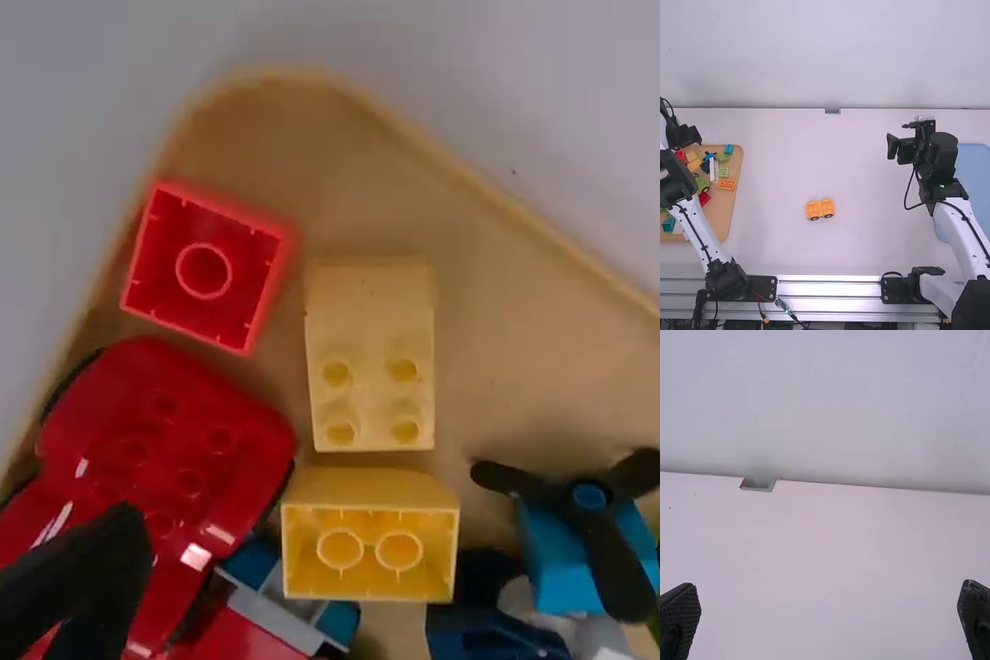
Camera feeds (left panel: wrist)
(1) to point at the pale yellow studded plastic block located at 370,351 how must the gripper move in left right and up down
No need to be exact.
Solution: Roughly 9 millimetres to the left and 8 millimetres up.
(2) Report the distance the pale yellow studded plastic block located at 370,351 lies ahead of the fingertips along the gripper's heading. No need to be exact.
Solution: 52 millimetres in the pointing direction.
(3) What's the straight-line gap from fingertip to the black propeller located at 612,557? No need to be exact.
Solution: Roughly 68 millimetres.
